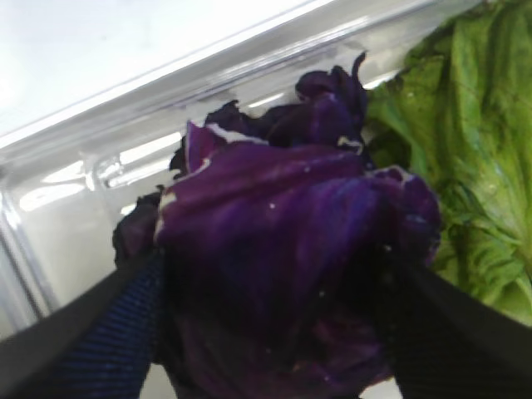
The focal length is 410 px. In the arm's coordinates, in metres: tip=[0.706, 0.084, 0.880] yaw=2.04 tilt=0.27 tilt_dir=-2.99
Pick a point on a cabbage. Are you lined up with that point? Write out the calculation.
Cabbage: pixel (282, 249)
Going straight down, the gripper lands at: (270, 274)
Offset right in the image: about 0.001 m
Offset up in the image: about 0.012 m
Image right, in the arm's axes = (cos(yaw), sin(yaw)) = (cos(2.04), sin(2.04)) = (-0.452, 0.892)
Image up, in the arm's axes = (-sin(yaw), cos(yaw)) = (-0.892, -0.452)
Move = offset right * image right + offset up * image up = 0.001 * (-0.452, 0.892) + 0.012 * (-0.892, -0.452) = (-0.011, -0.005) m
Target = tip + move = (0.706, 0.084) + (-0.011, -0.005) = (0.695, 0.079) m
Distance to move = sqrt((-0.011)^2 + (-0.005)^2) = 0.012 m
Lined up (within 0.02 m)? 0.012 < 0.02, so yes
